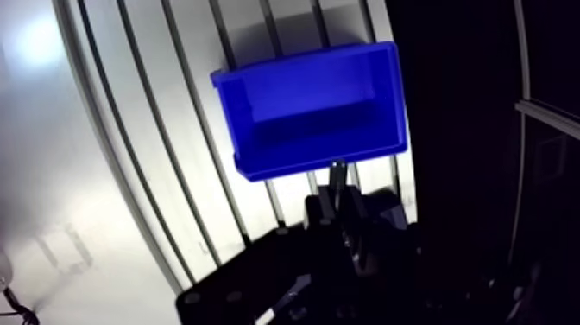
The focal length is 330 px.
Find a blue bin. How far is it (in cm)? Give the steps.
Pixel: (312, 103)
Endpoints: (229, 127), (402, 93)
Span in pixels = sqrt((402 - 229)**2 + (127 - 93)**2) = 176 px
Real span ~ 16.8 cm
Distance = focal length * real span / span in pixels = 330 * 16.8 / 176 = 31.5 cm
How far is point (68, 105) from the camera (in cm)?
33.5
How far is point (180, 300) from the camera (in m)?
0.09
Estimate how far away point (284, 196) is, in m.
0.39
